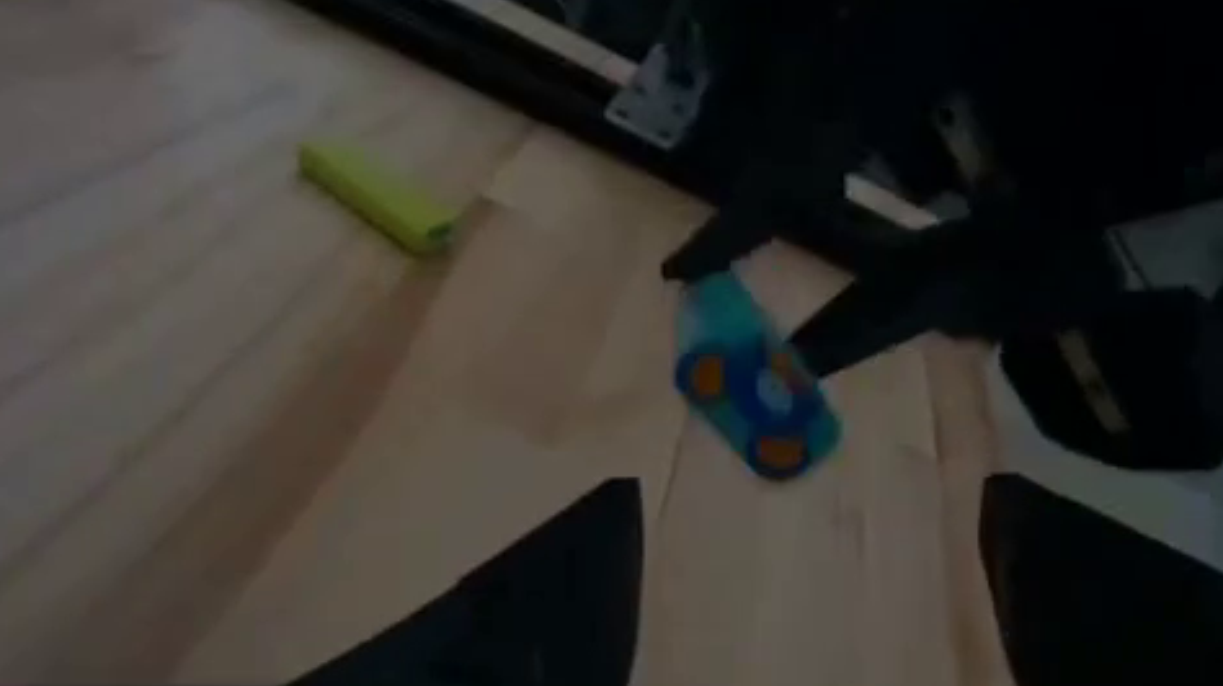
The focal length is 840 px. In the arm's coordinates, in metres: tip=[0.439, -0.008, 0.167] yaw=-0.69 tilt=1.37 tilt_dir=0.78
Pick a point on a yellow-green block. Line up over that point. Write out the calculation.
Yellow-green block: pixel (377, 194)
Spot straight below the gripper: below the image
Error right in the image ~ -0.128 m
Error up in the image ~ 0.282 m
Image right, in the arm's axes = (cos(yaw), sin(yaw)) = (cos(-0.69), sin(-0.69)) = (0.771, -0.637)
Image up, in the arm's axes = (-sin(yaw), cos(yaw)) = (0.637, 0.771)
Move = error right * image right + error up * image up = -0.128 * (0.771, -0.637) + 0.282 * (0.637, 0.771) = (0.081, 0.299) m
Goal = tip + move = (0.439, -0.008) + (0.081, 0.299) = (0.520, 0.291) m
Length of the move = sqrt(0.081**2 + 0.299**2) = 0.310 m
Already lined up (within 0.02 m)? 0.310 >= 0.02, so no
